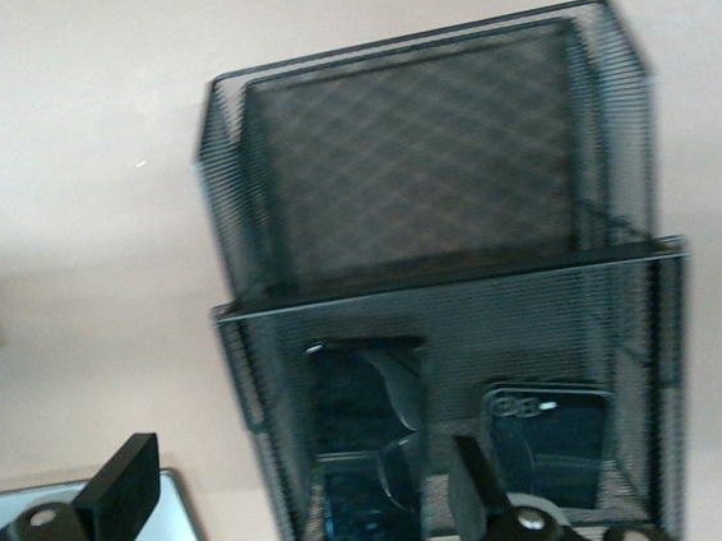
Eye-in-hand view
teleop here, will the phone at (546, 429) fit between the pads at 3 centimetres open?
A) Yes B) No

B) No

